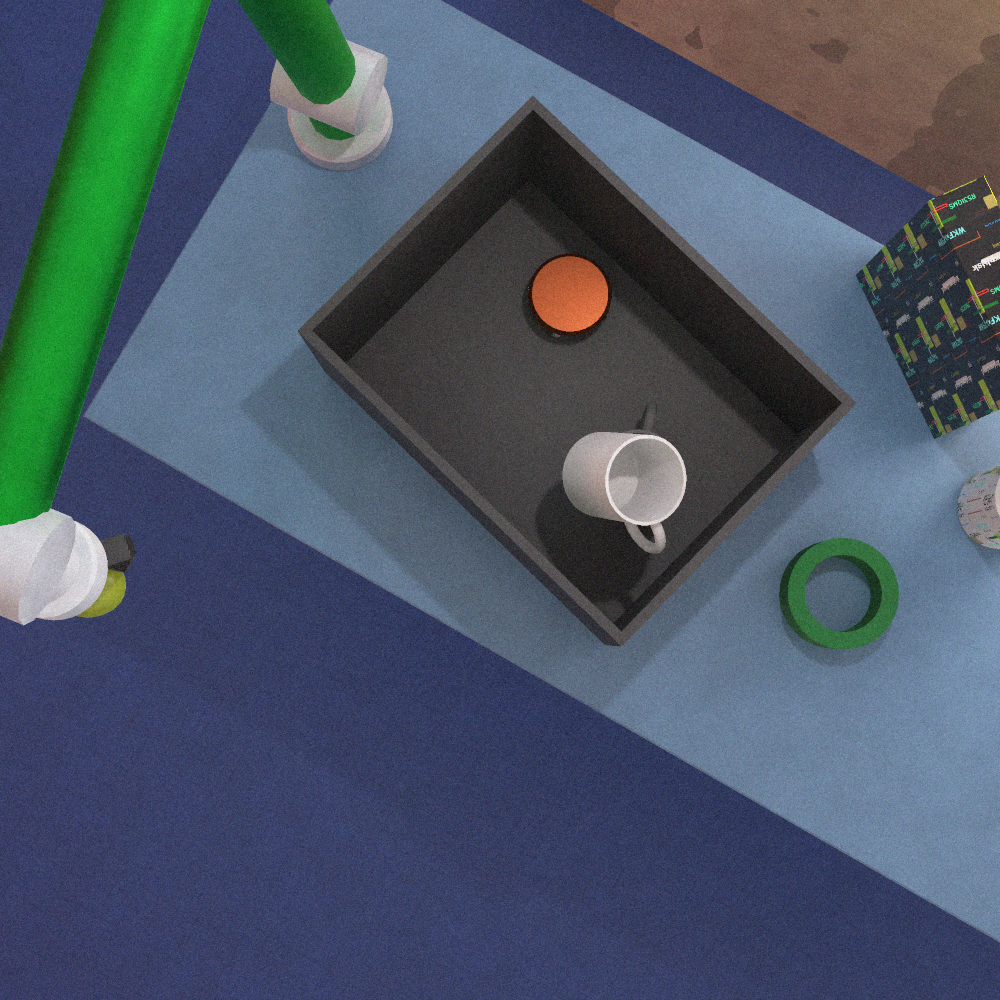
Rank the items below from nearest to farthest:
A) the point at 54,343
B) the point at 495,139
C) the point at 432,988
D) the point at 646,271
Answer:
the point at 54,343 → the point at 495,139 → the point at 646,271 → the point at 432,988

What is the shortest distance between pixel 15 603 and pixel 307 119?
72.2 cm

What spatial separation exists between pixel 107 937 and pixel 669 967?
795mm

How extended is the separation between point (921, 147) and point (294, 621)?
43.55 inches

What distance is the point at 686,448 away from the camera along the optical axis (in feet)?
5.237

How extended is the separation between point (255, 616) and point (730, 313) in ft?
3.432

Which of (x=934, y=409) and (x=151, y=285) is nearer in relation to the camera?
(x=934, y=409)

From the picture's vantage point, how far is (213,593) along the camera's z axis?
2.248 metres

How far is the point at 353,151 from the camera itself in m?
1.591

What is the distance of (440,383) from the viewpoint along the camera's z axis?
160.2 centimetres

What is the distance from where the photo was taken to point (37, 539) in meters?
1.051

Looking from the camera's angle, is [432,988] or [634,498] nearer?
[634,498]

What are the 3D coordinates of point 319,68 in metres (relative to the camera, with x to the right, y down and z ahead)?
(-0.157, -0.376, 1.361)

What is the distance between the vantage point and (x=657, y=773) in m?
2.226

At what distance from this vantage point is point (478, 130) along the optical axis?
1628 millimetres

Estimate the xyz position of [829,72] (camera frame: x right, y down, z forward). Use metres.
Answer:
(0.444, -0.577, 2.106)

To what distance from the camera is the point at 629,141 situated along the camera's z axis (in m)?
1.627

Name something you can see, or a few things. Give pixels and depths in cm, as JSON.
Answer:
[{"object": "mug", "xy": [631, 482], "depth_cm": 148.1}]
